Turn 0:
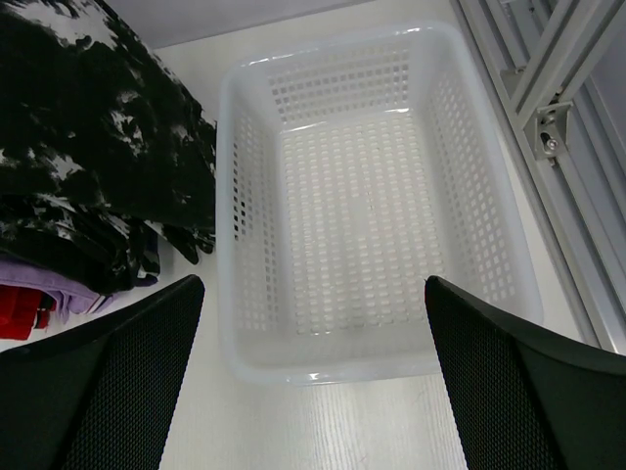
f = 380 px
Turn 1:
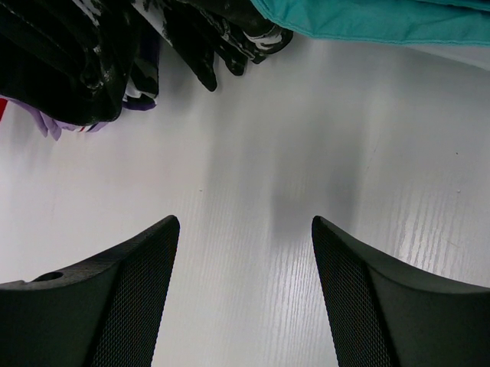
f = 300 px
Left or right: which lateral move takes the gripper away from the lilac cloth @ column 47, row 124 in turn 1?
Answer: right
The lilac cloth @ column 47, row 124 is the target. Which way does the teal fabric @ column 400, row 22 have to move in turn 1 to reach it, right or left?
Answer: left
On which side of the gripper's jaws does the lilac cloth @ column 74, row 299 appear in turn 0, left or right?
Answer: left
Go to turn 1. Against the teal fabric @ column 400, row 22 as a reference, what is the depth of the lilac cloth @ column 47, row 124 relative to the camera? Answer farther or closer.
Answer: farther
